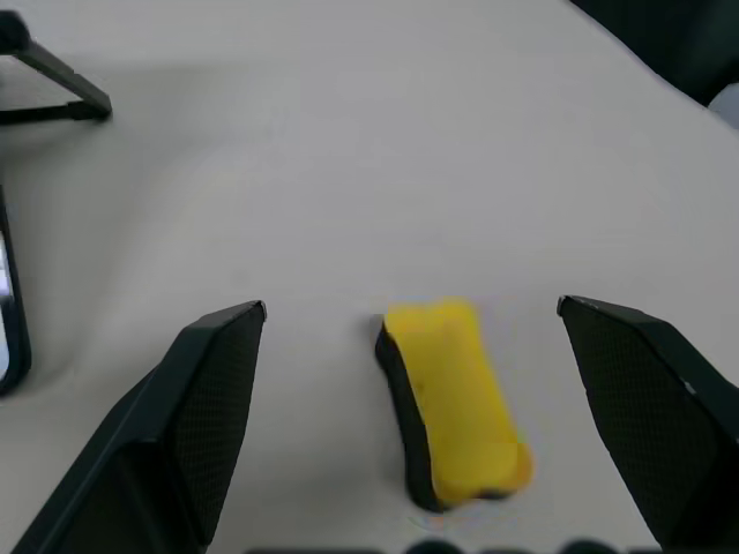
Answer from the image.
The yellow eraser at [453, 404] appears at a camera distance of 6 inches.
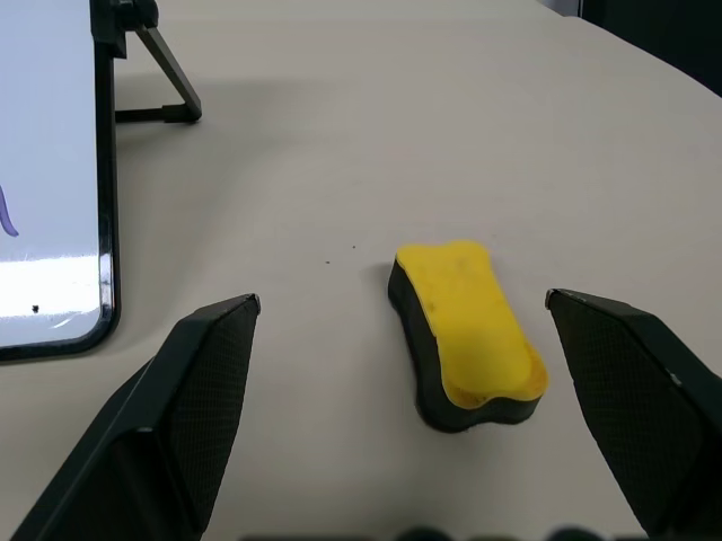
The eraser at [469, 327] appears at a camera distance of 6 inches.
